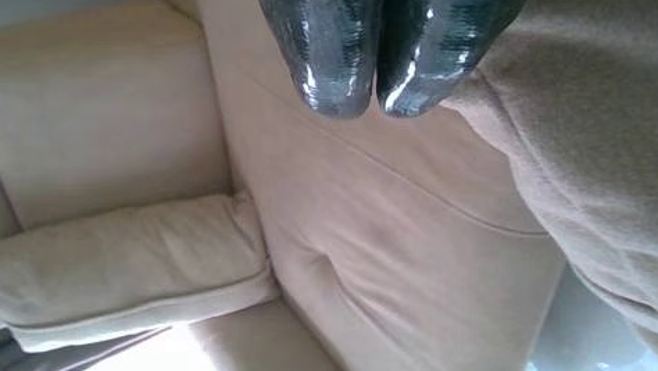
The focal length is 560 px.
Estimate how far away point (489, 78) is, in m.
0.109
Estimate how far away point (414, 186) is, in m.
0.597
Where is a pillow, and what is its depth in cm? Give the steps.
Location: (128, 270)
Endpoints: (109, 211), (134, 330)
Apparent span = sqrt((134 - 109)^2 + (330 - 211)^2) = 122 px
Physical span ≈ 22.3 cm
Distance = focal length * physical span / apparent span = 560 * 22.3 / 122 = 102.4 cm
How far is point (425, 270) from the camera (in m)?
0.659
